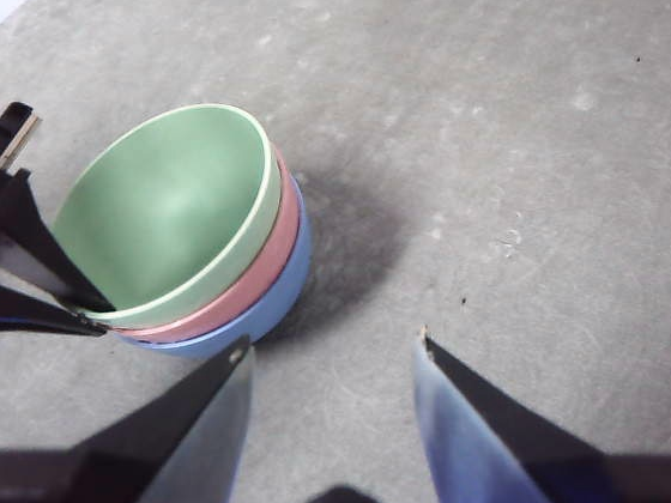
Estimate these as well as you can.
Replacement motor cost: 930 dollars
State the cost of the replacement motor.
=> The replacement motor costs 930 dollars.
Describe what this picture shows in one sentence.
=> A black gripper at the left holds the edge of a nested stack of green, pink and blue bowls over a grey surface, with another pair of gripper fingers in the foreground.
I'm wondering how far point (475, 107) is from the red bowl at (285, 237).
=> Approximately 212 mm
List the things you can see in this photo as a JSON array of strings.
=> ["green bowl", "pink bowl", "blue bowl", "gripper fingers in the foreground", "black gripper at the left edge", "grey surface"]
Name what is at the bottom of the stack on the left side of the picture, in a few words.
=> A blue bowl
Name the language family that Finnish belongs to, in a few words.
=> The Uralic family
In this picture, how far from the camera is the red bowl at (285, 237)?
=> Approximately 304 mm
